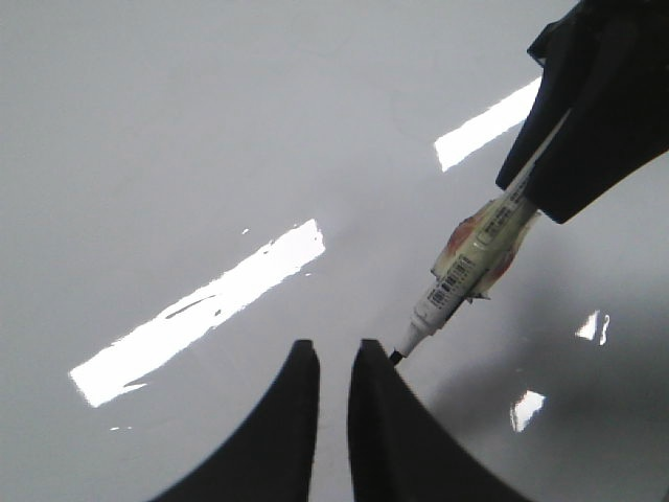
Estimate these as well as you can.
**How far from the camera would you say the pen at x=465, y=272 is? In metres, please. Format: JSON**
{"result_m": 0.208}

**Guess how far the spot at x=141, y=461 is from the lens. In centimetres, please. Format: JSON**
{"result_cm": 6.7}

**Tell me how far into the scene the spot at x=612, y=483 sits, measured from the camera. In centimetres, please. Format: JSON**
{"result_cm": 25.6}

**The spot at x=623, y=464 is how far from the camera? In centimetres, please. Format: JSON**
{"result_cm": 26.3}

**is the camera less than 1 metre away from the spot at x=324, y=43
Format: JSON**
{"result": true}

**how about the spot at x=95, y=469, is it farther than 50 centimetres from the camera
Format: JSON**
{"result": false}

